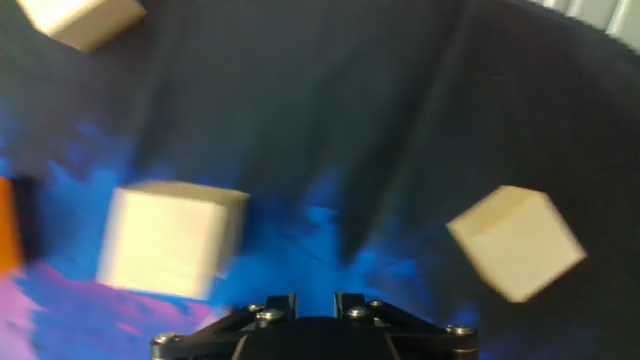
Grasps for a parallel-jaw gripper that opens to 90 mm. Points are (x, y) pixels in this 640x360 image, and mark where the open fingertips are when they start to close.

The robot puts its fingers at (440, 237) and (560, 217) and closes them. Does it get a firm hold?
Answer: Yes

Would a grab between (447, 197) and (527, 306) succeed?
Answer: Yes

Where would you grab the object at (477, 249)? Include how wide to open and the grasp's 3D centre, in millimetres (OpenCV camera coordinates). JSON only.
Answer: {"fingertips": [[439, 249], [572, 228]], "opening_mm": 86, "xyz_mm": [117, 40, 290]}

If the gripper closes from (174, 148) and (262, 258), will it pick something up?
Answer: No

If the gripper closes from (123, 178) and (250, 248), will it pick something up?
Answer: Yes

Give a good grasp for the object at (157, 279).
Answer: [[174, 165], [185, 302]]

